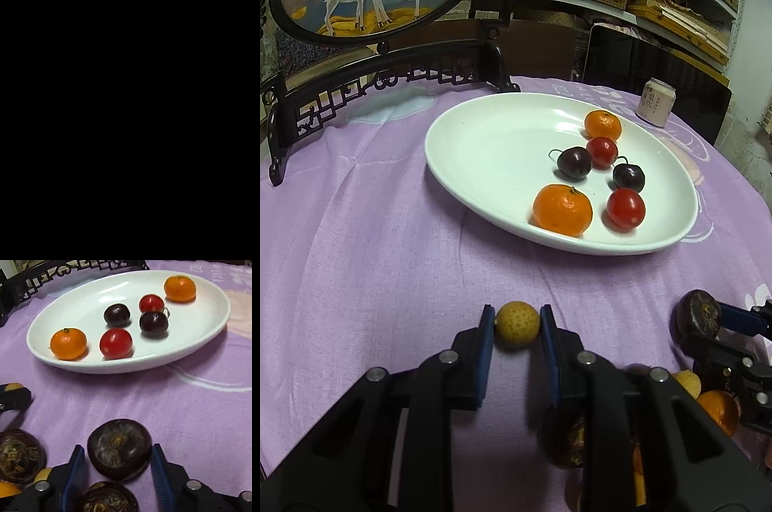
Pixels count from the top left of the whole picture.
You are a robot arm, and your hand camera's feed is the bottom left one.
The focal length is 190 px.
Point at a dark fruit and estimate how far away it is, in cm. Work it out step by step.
Pixel: (119, 448)
Edge pixels: (92, 465), (148, 431)
Apparent span = √((148 − 92)² + (465 − 431)²) = 66 px
True span ≈ 4.1 cm
Distance from the camera = focal length × true span / apparent span = 190 × 4.1 / 66 = 11.8 cm
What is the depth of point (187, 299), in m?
0.221
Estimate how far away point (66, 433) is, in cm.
15.3
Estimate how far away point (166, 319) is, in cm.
17.8
